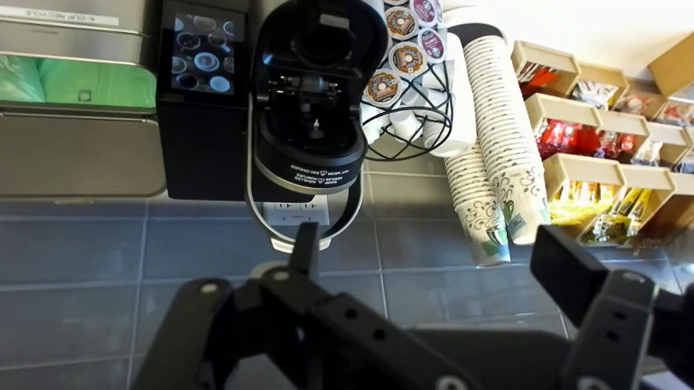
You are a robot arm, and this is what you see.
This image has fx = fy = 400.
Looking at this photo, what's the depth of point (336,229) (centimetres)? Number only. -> 41.3
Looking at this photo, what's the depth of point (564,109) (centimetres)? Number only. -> 78.3
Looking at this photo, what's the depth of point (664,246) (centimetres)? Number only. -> 103.1
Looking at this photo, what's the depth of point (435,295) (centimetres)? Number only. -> 76.6
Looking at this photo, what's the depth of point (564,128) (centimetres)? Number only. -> 79.0
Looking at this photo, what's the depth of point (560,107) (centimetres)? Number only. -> 78.2
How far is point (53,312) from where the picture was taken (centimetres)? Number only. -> 55.6
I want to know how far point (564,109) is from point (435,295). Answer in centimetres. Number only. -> 44.4
